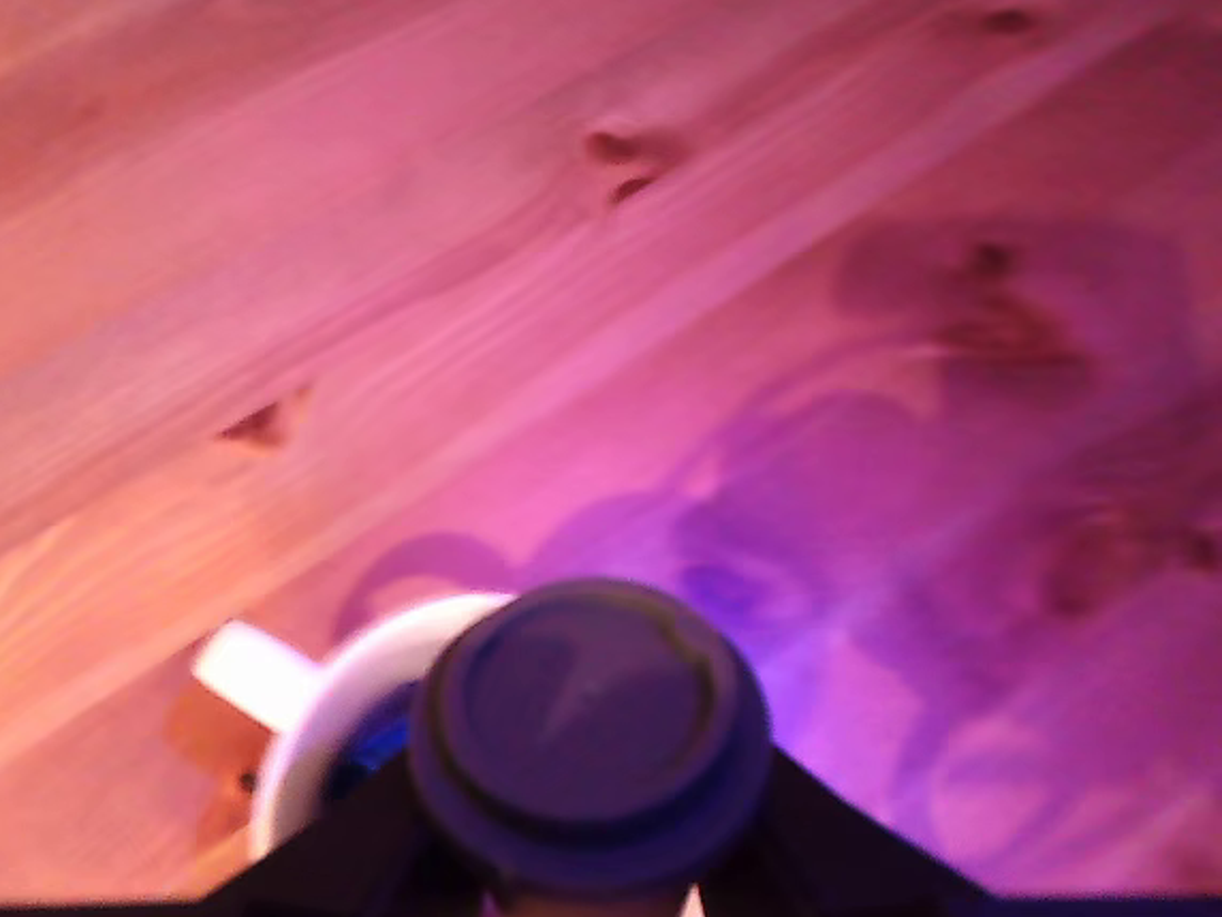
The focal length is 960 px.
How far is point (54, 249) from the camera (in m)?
0.283
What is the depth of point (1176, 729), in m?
0.270
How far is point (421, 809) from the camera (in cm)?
9.3
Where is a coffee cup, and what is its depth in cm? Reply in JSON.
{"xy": [317, 717], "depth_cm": 17.3}
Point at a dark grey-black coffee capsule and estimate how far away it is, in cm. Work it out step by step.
Position in the image: (592, 725)
Edge pixels: (502, 608), (687, 890)
Size in the image = sqrt((687 - 502)^2 + (890 - 608)^2) = 337 px
Real size ≈ 3.2 cm
Distance = focal length * real size / size in the image = 960 * 3.2 / 337 = 9.1 cm
